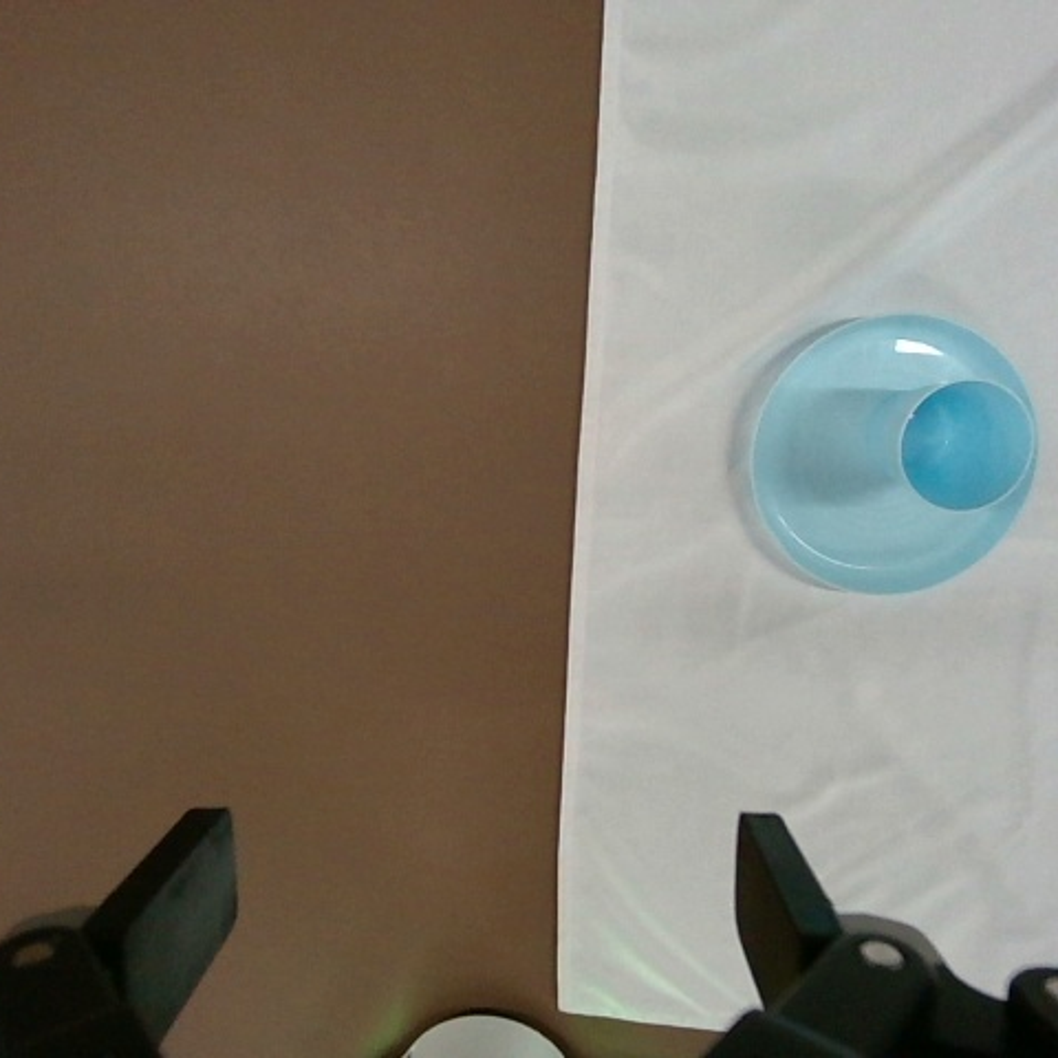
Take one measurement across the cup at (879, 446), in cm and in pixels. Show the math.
Real size ≈ 14.1 cm
Edges: (792, 446), (1034, 446)
Apparent size = 1034 − 792 = 242 px
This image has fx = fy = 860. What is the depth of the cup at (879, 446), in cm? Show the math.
Depth = focal length × real size ÷ apparent size = 860 × 14.1 ÷ 242 = 50.1 cm
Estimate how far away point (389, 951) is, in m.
0.671
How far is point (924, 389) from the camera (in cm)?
51.9
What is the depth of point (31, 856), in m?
0.669
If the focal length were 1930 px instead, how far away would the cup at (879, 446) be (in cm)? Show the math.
Depth = focal length × real size ÷ apparent size = 1930 × 14.1 ÷ 242 = 112.5 cm
